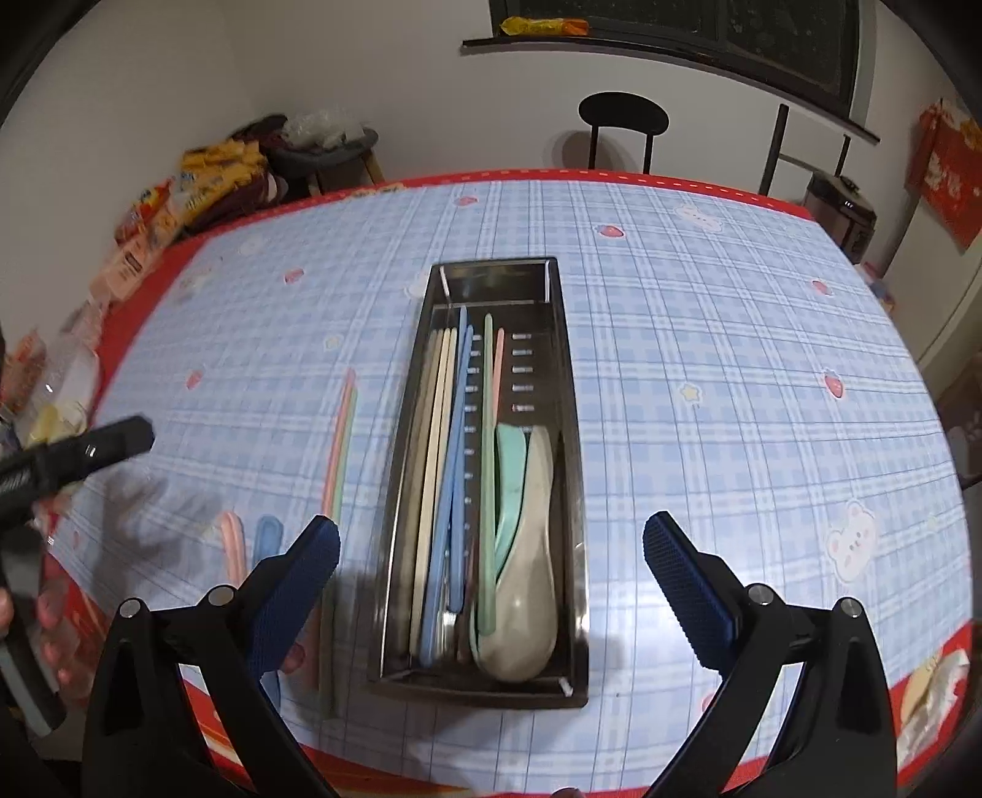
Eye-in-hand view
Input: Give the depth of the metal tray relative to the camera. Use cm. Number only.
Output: 29.6
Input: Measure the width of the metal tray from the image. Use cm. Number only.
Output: 9.6
